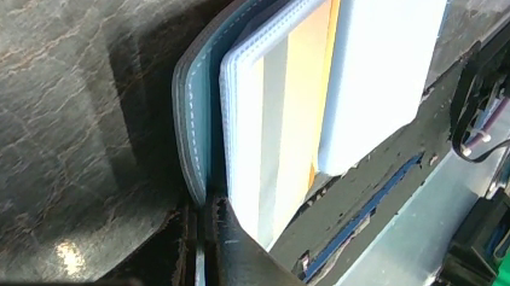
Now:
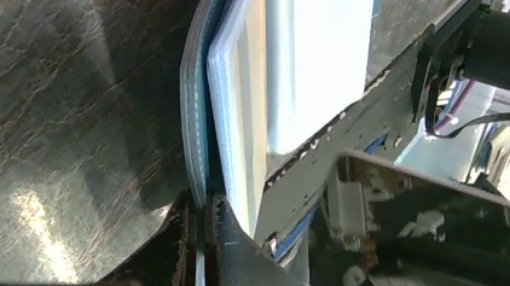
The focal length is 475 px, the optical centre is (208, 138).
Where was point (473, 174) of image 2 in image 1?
[492, 188]
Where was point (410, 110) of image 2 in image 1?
[447, 128]
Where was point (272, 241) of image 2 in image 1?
[304, 260]
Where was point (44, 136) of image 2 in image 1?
[104, 161]
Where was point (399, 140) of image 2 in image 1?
[434, 159]
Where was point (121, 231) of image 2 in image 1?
hidden
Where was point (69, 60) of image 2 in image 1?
[137, 82]
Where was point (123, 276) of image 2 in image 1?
on the gripper
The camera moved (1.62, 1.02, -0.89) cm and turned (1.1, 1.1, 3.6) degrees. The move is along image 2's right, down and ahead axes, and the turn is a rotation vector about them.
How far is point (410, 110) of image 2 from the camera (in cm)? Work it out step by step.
Match in image 1: (447, 128)
Lens distortion: small
Corrected for the turn = (447, 128) rotated by (-1.1, -1.1, -3.6) degrees = (435, 123)
Parallax in x = 435 - 410 = 25 px
Pixels from centre = 435 - 208 = 227 px
Depth = (focal length * move right - pixels from centre * move ahead) / parallax = (475 * 1.62 - 227 * (-0.89)) / 25 = (769.5 - (-202.03)) / 25 = 971.53 / 25 = 38.9 cm
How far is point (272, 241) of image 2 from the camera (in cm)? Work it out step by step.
Match in image 1: (304, 260)
Lens distortion: small
Corrected for the turn = (304, 260) rotated by (-1.1, -1.1, -3.6) degrees = (303, 263)
Parallax in x = 303 - 272 = 31 px
Pixels from centre = 303 - 208 = 95 px
Depth = (focal length * move right - pixels from centre * move ahead) / parallax = (475 * 1.62 - 95 * (-0.89)) / 31 = (769.5 - (-84.55)) / 31 = 854.05 / 31 = 27.5 cm
